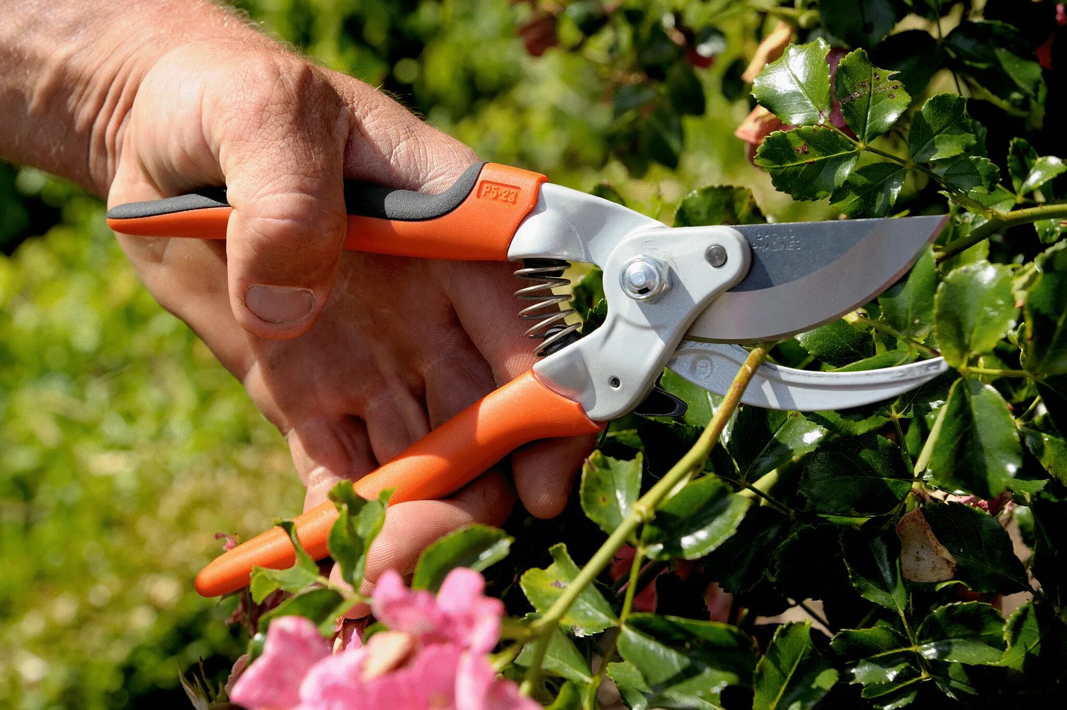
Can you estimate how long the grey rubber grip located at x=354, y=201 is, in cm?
10.2 cm.

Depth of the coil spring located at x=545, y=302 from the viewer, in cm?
37.1 cm.

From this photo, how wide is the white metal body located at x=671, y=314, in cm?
5.2 cm.

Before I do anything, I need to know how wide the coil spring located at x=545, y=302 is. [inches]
0.6 in.

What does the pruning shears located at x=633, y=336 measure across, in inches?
2.4 in.

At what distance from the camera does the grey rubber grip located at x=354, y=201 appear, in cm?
38.3 cm.

